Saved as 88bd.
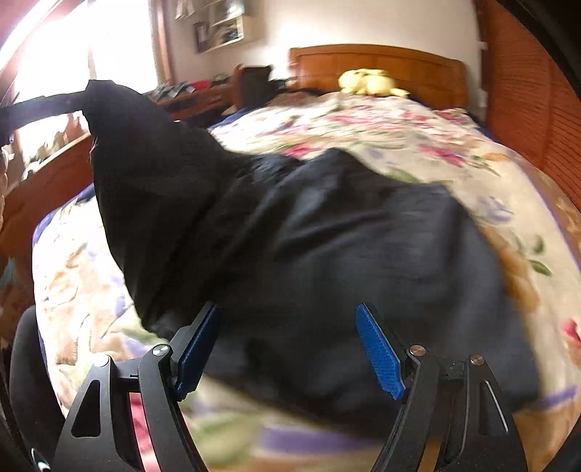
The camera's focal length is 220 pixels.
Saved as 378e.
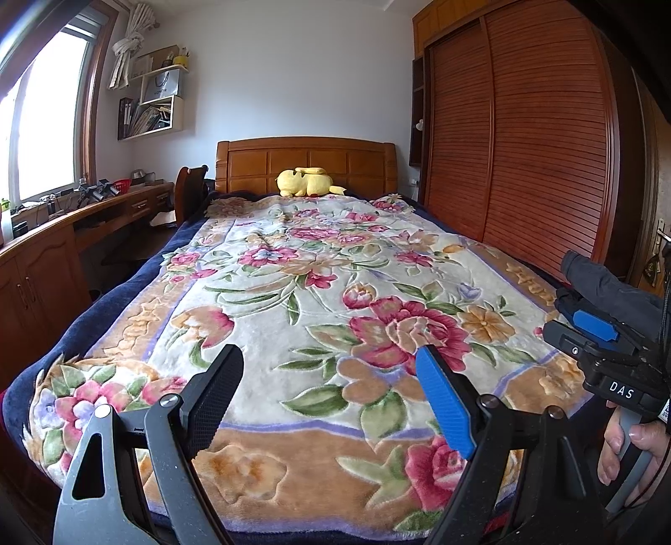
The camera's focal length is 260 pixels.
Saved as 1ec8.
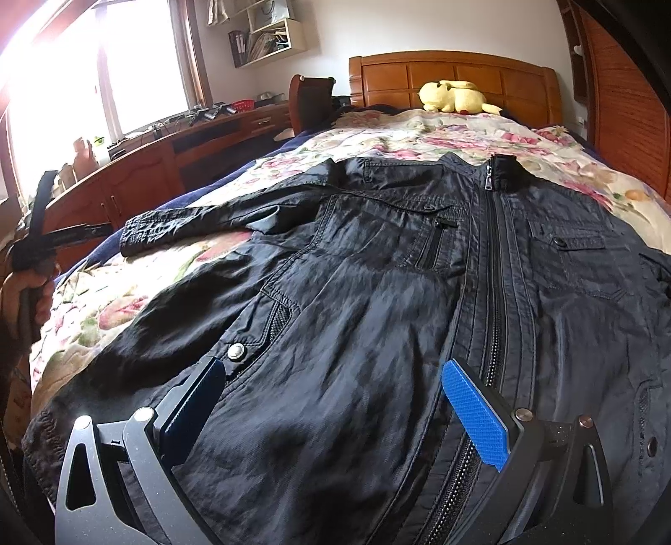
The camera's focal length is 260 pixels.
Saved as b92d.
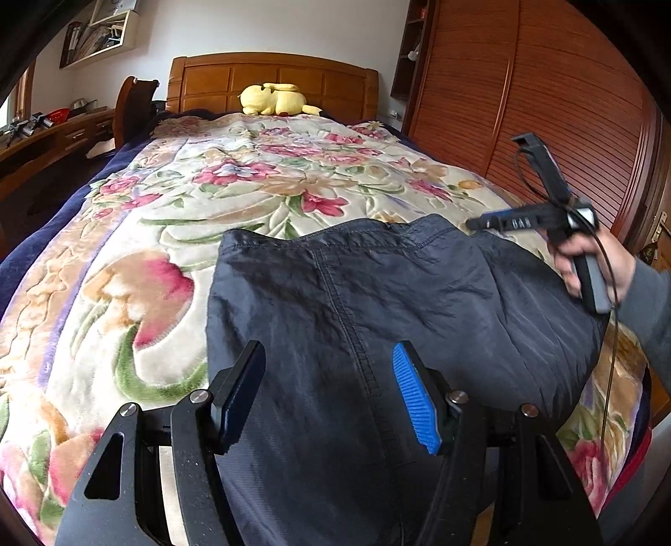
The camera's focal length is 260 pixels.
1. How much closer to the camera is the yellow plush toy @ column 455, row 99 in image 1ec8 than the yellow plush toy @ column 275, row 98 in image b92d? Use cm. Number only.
14.9
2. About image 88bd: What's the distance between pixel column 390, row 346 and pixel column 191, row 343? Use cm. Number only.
7.6
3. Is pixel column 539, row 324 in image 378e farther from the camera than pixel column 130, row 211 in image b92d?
yes
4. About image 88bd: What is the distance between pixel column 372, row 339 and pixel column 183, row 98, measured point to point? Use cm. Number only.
166.8
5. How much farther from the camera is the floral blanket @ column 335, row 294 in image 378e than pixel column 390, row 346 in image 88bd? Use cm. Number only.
55.8
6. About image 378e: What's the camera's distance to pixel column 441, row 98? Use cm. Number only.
122.3
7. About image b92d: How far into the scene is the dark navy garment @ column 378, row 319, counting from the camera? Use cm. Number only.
19.3
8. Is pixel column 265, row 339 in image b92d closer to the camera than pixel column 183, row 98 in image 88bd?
yes
